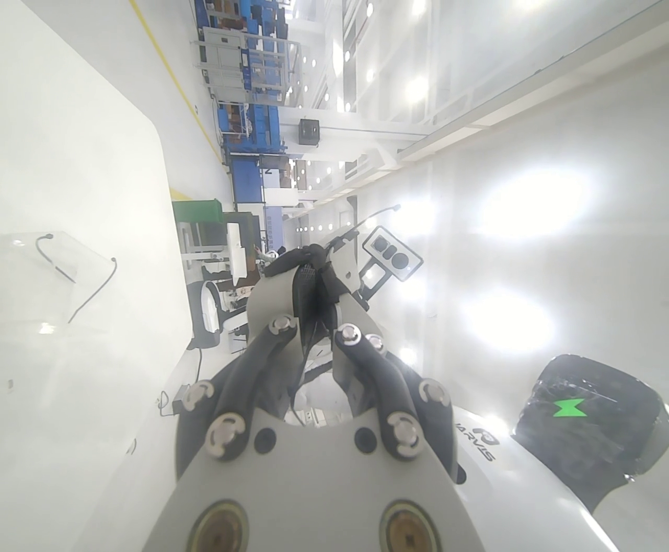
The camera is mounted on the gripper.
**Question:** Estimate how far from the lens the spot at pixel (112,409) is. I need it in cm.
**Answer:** 35.0 cm

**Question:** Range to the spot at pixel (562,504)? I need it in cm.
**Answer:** 31.1 cm

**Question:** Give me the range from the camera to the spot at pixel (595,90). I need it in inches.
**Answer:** 102.3 in

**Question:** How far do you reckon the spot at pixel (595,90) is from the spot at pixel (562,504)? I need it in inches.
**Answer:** 168.4 in

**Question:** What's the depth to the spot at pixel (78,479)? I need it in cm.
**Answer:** 27.9 cm

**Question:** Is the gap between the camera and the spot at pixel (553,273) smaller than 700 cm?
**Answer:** yes

